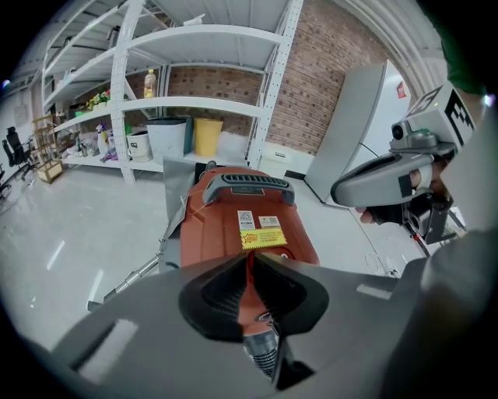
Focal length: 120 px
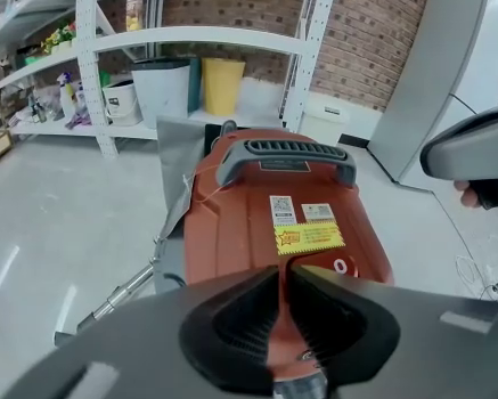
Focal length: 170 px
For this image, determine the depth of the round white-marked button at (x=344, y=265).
Around 11.7 cm.
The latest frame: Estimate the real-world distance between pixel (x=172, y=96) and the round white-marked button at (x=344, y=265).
About 79.7 cm.
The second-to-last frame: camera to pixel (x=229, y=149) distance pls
Depth: 121.0 cm.
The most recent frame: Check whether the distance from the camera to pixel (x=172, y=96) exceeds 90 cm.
no
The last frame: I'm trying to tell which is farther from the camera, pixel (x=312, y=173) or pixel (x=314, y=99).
That would be pixel (x=314, y=99).
